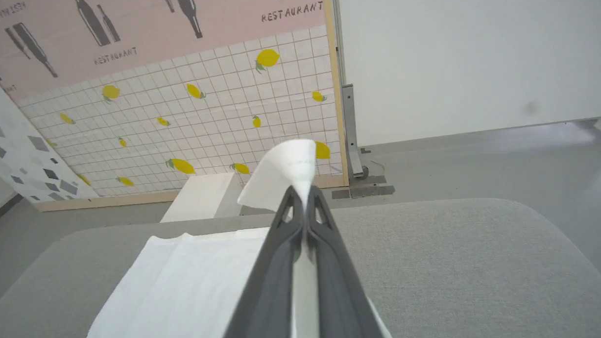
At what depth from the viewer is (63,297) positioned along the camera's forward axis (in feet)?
1.375

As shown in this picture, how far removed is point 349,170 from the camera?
1018 mm

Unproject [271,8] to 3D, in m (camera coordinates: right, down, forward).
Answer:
(-0.079, -0.441, 0.653)

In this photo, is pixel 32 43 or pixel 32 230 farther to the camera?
pixel 32 230

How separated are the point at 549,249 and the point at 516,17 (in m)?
0.806

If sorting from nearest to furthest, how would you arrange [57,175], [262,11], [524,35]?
1. [262,11]
2. [524,35]
3. [57,175]

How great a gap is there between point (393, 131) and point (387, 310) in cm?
85.8

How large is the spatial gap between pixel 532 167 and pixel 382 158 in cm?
55.7

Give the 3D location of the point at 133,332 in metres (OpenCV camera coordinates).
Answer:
(-0.242, 0.239, 0.334)

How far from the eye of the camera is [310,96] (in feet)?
2.613

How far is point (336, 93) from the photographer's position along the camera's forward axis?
30.88 inches

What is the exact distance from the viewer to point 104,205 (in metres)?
1.258

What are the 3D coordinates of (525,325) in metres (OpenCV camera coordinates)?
(0.262, 0.182, 0.270)

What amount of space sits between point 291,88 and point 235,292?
2.041 feet

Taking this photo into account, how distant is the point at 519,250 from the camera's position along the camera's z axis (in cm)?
34.4

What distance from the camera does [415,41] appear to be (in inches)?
32.50

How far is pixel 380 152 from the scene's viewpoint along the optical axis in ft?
3.637

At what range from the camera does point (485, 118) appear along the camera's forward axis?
0.970m

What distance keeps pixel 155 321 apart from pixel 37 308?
0.943 ft

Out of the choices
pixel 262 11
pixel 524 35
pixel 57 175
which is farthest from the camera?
pixel 57 175

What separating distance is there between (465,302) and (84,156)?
1423 millimetres

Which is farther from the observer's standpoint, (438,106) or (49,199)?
(49,199)

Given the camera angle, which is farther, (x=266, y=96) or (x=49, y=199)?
(x=49, y=199)
